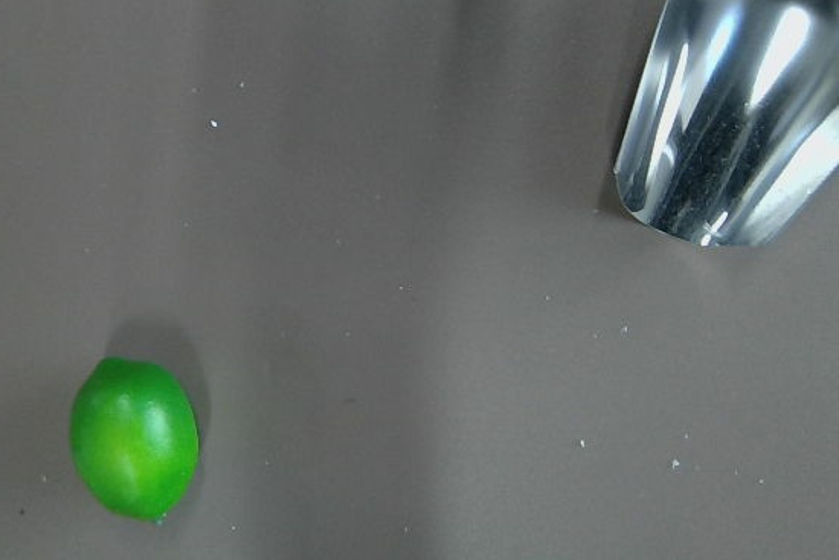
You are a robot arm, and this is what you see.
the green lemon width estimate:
0.056m.
